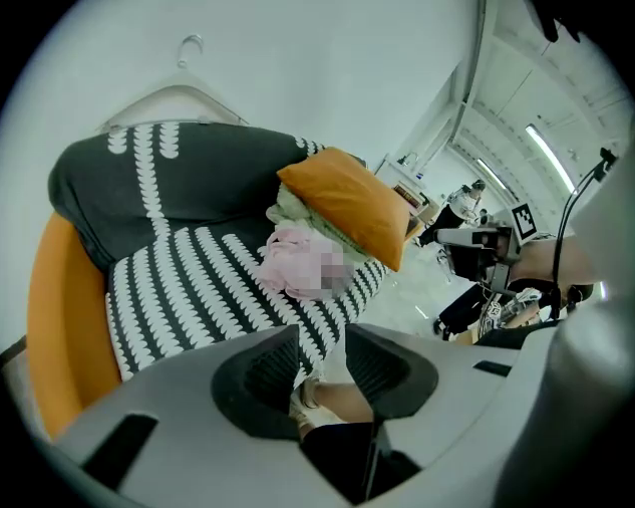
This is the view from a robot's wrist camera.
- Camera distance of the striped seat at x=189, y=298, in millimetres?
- 276 millimetres
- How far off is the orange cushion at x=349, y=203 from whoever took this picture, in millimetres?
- 472 millimetres
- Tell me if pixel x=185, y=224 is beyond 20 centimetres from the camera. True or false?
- true
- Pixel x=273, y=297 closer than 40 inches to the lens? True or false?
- true
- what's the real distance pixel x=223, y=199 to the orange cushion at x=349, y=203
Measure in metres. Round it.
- 0.41 metres
